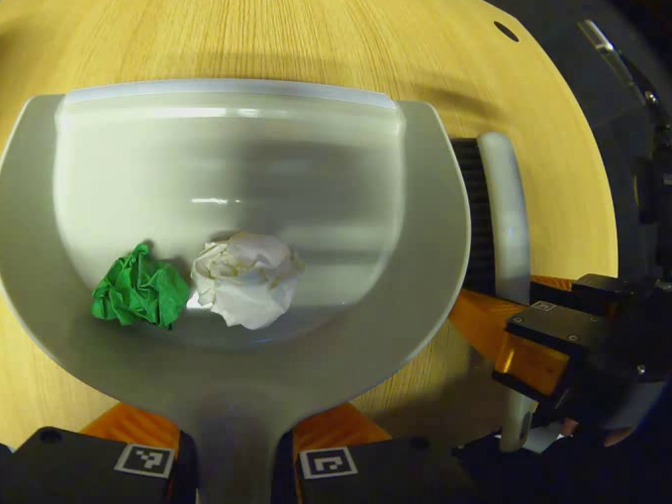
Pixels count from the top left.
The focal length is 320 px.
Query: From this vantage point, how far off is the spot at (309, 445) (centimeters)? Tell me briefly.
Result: 8.3 centimeters from the camera.
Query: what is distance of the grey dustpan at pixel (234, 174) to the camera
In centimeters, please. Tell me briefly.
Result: Depth: 15.3 centimeters.
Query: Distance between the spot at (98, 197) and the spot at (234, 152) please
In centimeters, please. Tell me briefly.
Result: That's roughly 7.9 centimeters.
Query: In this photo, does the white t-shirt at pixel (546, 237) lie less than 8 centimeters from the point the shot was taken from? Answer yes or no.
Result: This image doesn't seem to have a white t-shirt in it.
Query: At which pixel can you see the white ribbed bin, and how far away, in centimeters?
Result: This image doesn't seem to have a white ribbed bin in it.
